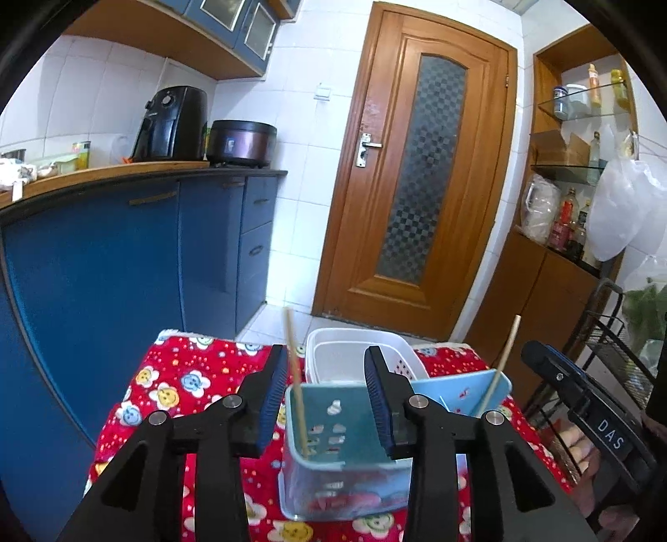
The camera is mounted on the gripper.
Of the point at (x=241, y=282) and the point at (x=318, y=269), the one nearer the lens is the point at (x=241, y=282).
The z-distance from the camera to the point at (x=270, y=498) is 0.2 m.
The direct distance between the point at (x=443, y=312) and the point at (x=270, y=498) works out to 1.4 m.
